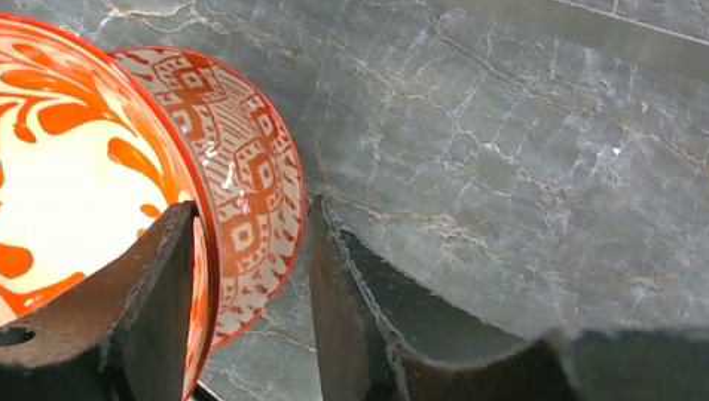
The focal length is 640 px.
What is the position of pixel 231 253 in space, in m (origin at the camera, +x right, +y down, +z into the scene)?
(-0.038, 0.016, 0.195)

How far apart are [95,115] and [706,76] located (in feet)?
0.719

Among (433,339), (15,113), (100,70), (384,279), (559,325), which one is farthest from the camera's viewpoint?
(559,325)

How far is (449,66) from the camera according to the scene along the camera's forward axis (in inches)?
11.79

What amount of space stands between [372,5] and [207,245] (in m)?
0.191

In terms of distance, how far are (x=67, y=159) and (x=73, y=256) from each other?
0.098ft

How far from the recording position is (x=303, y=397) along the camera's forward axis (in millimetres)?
283

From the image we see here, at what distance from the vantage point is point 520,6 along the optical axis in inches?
9.20

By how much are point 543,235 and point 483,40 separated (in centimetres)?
9.1

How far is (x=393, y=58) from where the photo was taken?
29.8cm

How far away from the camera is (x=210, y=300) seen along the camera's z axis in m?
0.145

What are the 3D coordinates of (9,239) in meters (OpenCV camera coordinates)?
(-0.104, 0.012, 0.183)

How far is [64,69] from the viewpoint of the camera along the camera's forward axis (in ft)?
0.480

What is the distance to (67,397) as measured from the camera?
0.050m

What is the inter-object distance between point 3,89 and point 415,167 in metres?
0.182

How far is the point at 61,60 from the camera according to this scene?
0.141 m

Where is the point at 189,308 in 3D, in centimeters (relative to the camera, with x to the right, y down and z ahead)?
(-3.4, 2.2, 13.1)

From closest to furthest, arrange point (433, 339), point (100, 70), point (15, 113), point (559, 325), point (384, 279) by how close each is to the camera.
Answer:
1. point (433, 339)
2. point (384, 279)
3. point (100, 70)
4. point (15, 113)
5. point (559, 325)

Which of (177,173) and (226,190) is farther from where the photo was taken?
(226,190)

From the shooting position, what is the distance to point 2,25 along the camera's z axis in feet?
0.432

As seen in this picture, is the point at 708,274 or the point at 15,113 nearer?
the point at 15,113

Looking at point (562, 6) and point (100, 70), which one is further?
point (562, 6)

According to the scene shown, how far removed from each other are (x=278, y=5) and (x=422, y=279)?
14.1cm
